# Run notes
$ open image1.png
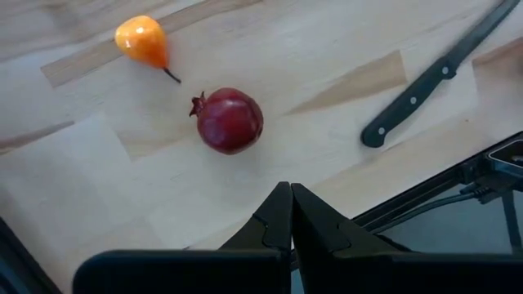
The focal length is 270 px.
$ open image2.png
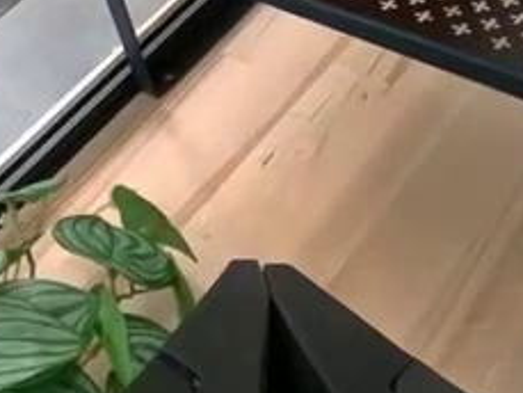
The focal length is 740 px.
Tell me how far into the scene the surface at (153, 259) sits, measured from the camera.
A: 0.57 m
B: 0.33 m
B
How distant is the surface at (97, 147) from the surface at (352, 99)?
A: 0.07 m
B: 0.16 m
B
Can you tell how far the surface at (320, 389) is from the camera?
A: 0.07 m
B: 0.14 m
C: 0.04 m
A
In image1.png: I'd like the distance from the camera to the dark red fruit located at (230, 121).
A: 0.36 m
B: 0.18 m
B
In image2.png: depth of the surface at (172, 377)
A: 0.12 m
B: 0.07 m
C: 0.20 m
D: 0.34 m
B
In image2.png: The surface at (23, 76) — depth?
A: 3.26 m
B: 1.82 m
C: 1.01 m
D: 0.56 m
B
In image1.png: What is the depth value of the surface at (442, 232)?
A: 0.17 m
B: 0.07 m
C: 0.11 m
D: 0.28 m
D
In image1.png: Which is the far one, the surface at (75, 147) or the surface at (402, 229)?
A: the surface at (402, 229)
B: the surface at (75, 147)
A
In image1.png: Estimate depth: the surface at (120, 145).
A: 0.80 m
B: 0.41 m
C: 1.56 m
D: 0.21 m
D
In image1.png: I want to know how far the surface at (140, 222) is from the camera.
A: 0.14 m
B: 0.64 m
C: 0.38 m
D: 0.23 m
D
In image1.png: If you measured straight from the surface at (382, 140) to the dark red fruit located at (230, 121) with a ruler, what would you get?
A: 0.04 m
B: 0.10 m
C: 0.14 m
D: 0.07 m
C
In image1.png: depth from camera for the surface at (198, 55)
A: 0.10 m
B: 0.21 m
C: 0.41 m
B
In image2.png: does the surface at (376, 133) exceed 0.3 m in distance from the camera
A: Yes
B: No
A
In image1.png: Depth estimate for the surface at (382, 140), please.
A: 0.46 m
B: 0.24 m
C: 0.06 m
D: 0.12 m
B
